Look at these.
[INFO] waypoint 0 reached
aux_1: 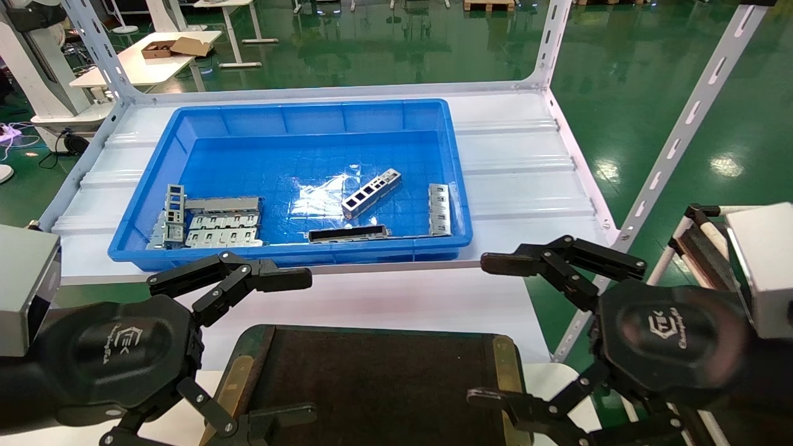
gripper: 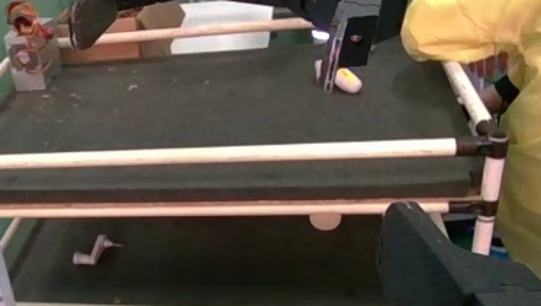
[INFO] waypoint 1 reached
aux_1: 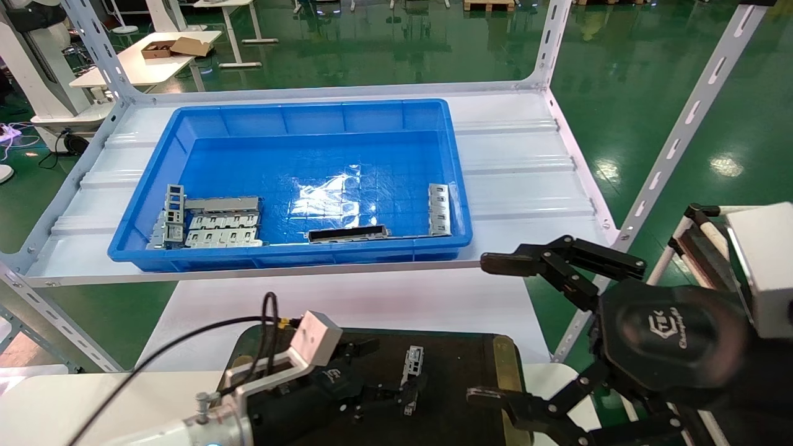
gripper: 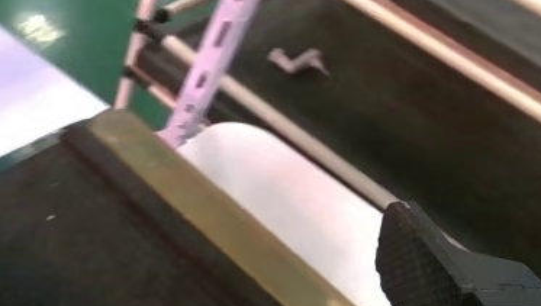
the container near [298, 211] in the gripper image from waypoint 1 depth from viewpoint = 2 feet
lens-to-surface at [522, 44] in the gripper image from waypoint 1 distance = 3 feet
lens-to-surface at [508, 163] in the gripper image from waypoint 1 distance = 5 feet
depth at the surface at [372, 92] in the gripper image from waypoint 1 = 4 feet
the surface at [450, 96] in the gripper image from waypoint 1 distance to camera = 5 feet
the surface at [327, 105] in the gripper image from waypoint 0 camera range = 4 feet
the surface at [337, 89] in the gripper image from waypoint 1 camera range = 4 feet
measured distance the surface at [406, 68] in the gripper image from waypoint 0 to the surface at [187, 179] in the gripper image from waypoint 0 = 2 feet
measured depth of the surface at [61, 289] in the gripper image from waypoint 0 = 5 feet
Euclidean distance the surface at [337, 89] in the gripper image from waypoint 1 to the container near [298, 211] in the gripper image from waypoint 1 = 3 feet
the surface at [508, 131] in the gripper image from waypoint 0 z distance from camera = 4 feet
